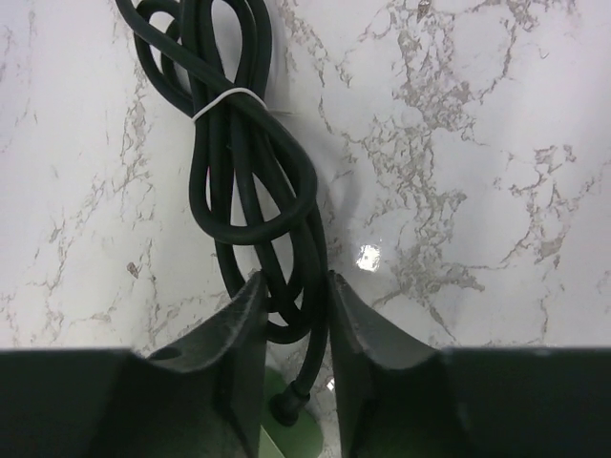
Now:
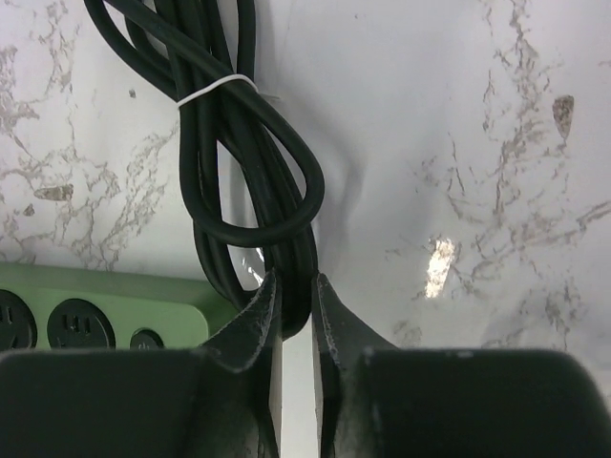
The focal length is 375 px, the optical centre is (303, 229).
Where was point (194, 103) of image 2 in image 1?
moved
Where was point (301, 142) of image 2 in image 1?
moved
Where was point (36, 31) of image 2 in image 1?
[508, 179]
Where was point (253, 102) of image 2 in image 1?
moved
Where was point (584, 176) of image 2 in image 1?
out of view
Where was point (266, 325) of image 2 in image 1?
on the gripper
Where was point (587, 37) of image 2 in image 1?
out of view
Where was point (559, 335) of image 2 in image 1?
out of view
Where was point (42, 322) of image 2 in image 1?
out of view
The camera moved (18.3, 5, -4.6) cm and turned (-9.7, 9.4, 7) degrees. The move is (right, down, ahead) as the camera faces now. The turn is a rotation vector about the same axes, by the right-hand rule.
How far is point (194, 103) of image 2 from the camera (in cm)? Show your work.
Same point in image 1: it moved, so can't triangulate
Depth ≈ 14.4 cm
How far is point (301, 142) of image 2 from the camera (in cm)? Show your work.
Same point in image 1: it moved, so can't triangulate
Depth ≈ 14.0 cm
